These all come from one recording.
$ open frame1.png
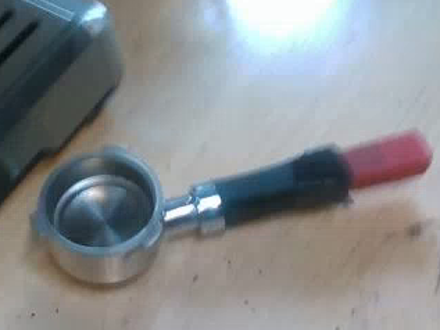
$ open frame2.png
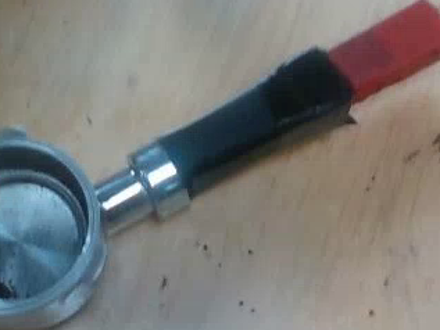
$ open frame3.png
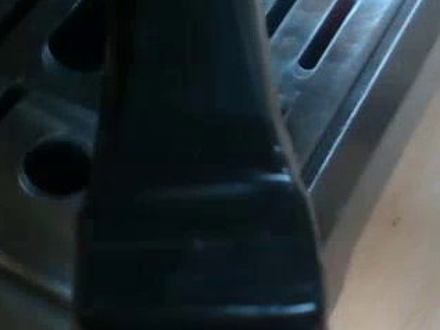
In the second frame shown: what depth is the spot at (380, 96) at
~33.7 cm
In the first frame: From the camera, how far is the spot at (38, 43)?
~42.8 cm
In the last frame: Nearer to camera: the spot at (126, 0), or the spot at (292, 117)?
The spot at (126, 0)
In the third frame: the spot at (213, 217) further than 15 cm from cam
No
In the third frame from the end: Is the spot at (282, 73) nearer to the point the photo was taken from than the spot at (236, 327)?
No
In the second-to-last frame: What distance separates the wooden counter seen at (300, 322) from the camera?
~29.2 cm
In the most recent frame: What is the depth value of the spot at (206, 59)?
~10.7 cm
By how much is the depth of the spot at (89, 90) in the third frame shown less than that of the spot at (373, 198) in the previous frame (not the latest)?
9.1 cm
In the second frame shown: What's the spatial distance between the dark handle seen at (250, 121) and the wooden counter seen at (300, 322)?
~7.3 cm
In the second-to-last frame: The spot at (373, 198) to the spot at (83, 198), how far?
~11.1 cm
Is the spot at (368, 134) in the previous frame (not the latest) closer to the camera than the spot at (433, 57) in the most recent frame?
No
